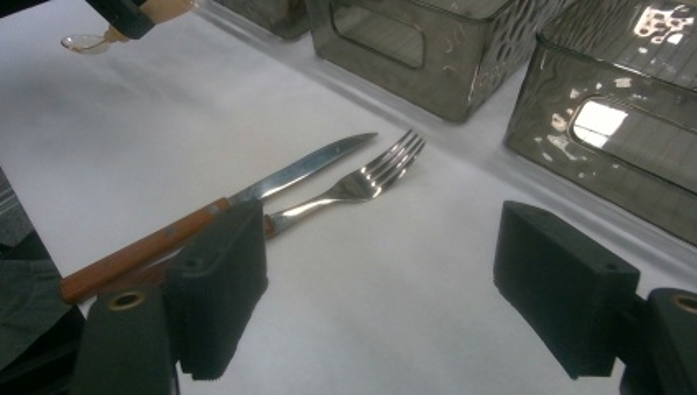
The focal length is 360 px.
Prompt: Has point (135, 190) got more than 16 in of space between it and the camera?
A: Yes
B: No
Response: B

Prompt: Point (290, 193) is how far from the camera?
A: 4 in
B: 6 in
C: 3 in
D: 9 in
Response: D

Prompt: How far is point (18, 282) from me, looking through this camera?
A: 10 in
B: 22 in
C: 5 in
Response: A

